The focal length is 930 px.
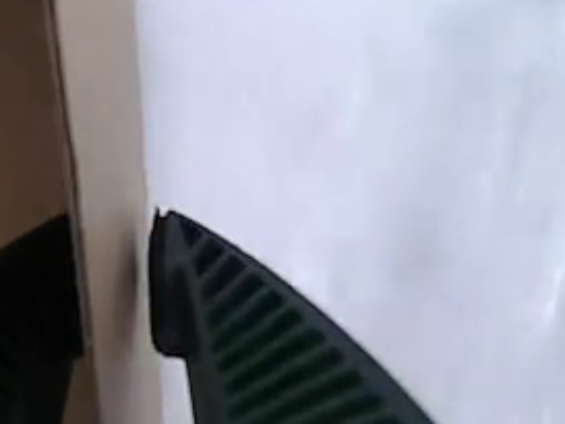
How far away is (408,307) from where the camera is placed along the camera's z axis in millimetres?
163

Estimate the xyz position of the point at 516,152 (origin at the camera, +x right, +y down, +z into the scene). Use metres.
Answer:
(0.038, -0.010, 0.157)

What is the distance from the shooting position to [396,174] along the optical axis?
6.21 inches

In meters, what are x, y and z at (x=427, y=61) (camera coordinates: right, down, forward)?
(0.023, -0.025, 0.153)

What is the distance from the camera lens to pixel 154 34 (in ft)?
0.497

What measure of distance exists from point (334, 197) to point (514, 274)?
3.2 centimetres

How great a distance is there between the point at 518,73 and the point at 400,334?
0.157ft

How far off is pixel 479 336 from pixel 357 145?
0.038m

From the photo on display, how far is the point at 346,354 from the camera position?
108mm

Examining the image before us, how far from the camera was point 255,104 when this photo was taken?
0.508 ft

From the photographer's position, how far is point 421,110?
0.509 ft

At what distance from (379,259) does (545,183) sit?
0.096 feet

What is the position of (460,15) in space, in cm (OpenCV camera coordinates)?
(2.8, -3.1, 15.1)

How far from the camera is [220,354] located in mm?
108

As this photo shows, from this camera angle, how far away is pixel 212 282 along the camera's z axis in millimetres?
120

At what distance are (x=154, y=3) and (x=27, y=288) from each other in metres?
0.056

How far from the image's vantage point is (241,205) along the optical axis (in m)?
0.159
